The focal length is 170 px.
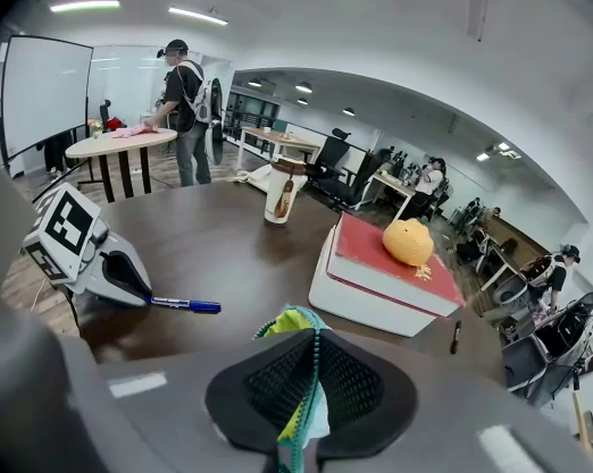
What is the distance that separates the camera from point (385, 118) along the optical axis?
4259 millimetres

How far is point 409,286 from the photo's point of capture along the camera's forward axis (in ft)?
0.757

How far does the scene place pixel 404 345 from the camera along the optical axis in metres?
0.272

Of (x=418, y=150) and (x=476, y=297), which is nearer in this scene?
(x=476, y=297)

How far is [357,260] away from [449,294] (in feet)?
0.644

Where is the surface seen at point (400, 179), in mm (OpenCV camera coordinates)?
(1993, -1152, 2921)

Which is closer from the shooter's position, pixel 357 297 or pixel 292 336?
pixel 292 336

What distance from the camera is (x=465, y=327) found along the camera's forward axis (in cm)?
33.7

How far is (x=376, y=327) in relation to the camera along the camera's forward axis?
11.61 inches

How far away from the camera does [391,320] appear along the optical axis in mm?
277

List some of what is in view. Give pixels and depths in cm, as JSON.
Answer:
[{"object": "red book", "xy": [387, 268], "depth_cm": 24.1}, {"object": "black pen", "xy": [457, 336], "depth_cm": 30.0}]

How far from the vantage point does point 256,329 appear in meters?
0.250

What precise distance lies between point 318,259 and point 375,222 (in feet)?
8.721

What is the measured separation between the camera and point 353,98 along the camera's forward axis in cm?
440.4

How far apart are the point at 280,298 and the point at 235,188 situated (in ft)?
1.584

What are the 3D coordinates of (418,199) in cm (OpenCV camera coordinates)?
(197.4, -65.4, 237.4)

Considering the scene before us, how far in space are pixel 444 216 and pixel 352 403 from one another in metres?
6.722

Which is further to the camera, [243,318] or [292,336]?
[243,318]
